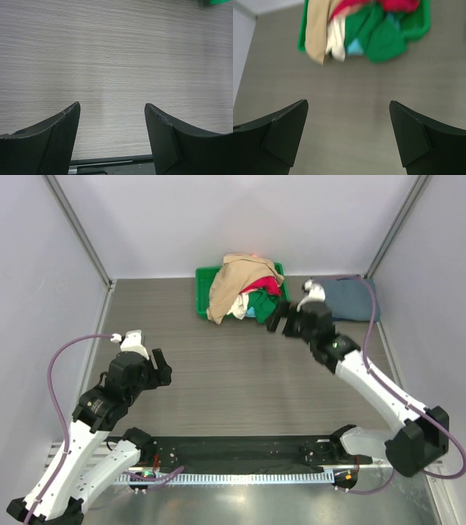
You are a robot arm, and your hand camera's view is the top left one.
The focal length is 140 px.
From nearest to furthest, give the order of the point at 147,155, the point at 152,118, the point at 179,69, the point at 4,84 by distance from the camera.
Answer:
the point at 152,118
the point at 4,84
the point at 147,155
the point at 179,69

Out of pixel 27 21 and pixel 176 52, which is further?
pixel 176 52

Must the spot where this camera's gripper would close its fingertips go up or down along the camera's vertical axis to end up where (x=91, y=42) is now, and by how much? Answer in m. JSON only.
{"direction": "up", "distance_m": 0.132}

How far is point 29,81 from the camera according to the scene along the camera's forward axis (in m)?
0.317

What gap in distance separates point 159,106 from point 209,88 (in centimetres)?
17.7

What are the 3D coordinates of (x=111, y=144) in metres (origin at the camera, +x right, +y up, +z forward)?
(-0.013, -0.137, 0.348)

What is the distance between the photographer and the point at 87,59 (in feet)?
1.146

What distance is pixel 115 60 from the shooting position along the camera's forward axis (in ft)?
1.197

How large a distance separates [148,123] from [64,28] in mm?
315

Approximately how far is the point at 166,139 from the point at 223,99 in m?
0.450

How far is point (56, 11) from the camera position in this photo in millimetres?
340

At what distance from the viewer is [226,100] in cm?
43.3

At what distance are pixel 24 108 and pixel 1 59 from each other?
0.117 meters

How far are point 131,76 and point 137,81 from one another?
20 mm

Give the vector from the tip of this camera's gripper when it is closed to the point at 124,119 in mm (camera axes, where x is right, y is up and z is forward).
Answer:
(23, -60, 210)

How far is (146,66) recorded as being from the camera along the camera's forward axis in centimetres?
38.2

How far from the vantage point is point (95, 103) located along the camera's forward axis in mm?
346

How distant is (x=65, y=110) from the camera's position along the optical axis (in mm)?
120

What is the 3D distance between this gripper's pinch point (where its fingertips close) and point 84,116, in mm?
209

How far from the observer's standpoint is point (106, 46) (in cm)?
36.2

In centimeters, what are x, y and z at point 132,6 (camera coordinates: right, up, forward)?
(4.3, 22.2, 38.6)

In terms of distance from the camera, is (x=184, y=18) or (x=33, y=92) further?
(x=184, y=18)

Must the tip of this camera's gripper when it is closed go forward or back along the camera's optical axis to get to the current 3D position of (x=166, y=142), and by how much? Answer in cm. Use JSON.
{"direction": "back", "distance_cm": 5.9}

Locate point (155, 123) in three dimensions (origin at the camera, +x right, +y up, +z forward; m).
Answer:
(0.031, -0.027, 0.113)

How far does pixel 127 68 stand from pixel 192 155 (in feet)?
1.044

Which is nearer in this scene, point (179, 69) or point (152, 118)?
point (152, 118)

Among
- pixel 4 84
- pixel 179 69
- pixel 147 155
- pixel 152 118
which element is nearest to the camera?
pixel 152 118
